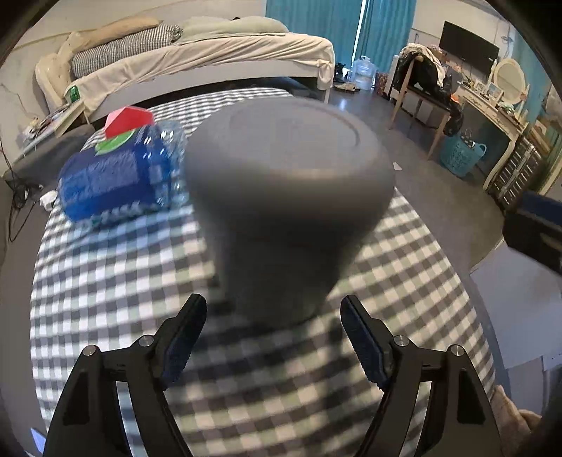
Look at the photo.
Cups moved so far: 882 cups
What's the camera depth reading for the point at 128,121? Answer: 17.0 cm
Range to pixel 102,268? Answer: 13.0 cm
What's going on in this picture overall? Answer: A dark two-fingered gripper is reaching over a table, with a tapered grey object between its fingers and a clear blue bottle lying nearby. Behind the table is a lived-in room with a bed or daybed, blue curtains, and a desk with a round mirror.
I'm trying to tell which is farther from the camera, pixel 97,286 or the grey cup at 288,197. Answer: pixel 97,286
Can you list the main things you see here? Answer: Grey cup, blue bottle with a red cap, checked cloth, gripper fingers, bed, chair, desk, mirror, screen, basket, curtains.
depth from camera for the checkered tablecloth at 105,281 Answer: 12.5 cm
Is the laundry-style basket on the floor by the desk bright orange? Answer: No, it's teal blue.
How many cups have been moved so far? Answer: 882 cups
